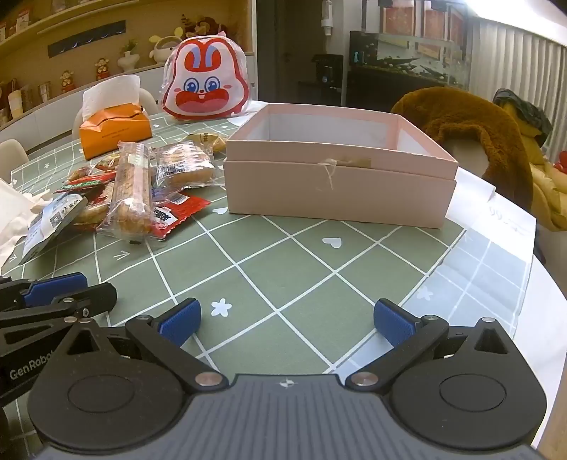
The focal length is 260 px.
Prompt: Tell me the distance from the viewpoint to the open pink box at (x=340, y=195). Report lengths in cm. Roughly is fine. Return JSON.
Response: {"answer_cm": 21}

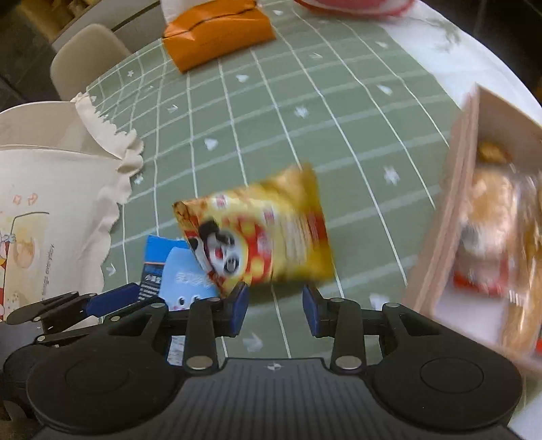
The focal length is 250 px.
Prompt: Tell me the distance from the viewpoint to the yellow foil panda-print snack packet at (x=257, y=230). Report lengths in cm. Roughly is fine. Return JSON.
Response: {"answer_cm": 17}

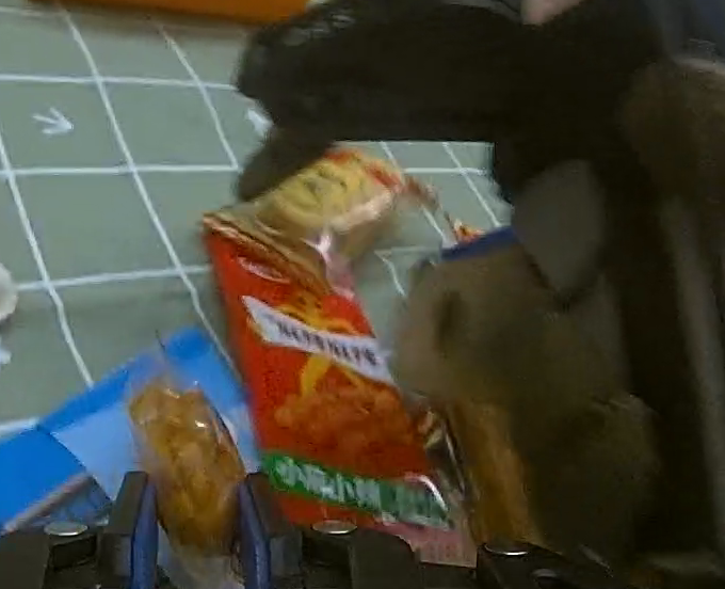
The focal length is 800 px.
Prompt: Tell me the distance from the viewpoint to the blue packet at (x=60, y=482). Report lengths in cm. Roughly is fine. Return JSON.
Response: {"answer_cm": 18}

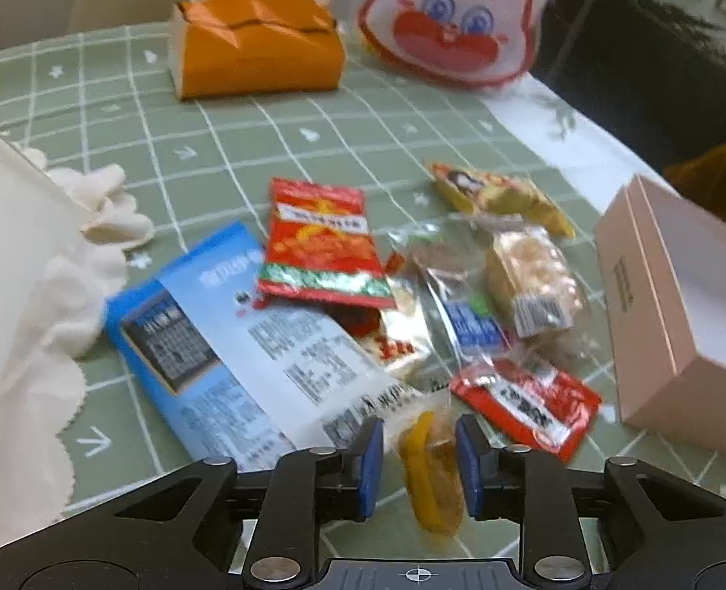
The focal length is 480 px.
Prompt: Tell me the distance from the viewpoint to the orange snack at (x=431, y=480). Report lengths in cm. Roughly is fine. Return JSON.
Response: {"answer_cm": 14}

